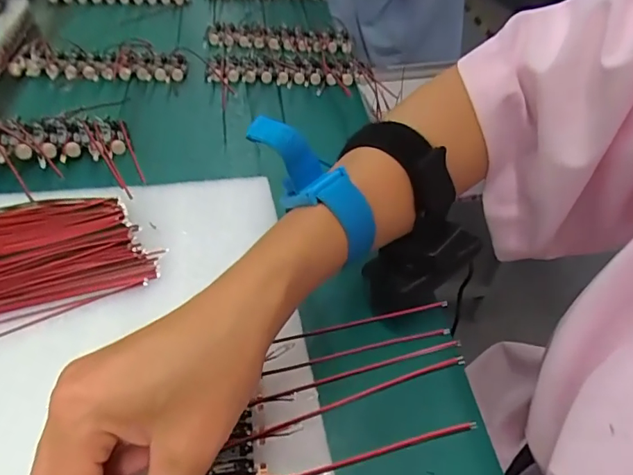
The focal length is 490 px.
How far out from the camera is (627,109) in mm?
210

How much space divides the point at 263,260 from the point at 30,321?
0.474 ft

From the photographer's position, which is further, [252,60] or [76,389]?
[252,60]

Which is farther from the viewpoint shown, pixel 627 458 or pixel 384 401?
pixel 384 401

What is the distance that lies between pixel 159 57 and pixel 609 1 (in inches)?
15.63

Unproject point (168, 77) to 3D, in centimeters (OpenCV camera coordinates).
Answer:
(-13.9, -15.0, 46.0)

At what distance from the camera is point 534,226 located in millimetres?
275

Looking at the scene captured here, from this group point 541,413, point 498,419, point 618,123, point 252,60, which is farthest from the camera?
point 252,60

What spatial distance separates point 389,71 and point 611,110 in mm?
887

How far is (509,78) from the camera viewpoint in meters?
0.247

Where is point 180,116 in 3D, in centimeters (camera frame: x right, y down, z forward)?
(-12.1, -10.8, 43.5)

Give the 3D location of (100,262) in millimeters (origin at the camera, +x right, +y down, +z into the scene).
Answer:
(-124, 15, 281)

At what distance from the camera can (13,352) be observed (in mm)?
244

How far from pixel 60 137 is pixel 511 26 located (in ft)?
1.054

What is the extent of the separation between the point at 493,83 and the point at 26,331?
10.67 inches

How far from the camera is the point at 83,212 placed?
295 mm

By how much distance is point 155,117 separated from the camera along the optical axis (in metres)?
0.438

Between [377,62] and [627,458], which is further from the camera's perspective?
[377,62]

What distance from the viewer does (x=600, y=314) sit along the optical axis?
0.223 metres

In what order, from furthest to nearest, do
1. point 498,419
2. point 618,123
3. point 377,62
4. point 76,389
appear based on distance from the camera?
point 377,62 > point 498,419 > point 618,123 > point 76,389

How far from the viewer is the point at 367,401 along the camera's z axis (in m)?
0.238

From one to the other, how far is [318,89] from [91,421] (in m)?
0.378

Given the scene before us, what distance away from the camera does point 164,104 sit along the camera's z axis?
0.446 meters
